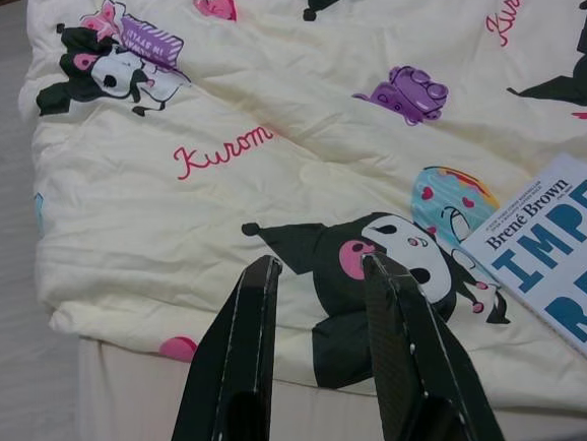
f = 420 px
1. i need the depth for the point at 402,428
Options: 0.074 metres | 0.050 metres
0.074 metres
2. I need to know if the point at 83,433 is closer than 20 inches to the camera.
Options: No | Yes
Yes
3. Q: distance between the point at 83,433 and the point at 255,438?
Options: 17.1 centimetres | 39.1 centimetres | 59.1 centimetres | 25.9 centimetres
39.1 centimetres
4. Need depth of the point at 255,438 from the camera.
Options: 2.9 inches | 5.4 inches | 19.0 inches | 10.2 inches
2.9 inches
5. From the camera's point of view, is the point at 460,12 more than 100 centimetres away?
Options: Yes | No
No
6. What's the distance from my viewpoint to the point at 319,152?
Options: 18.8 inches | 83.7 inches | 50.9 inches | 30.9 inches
18.8 inches
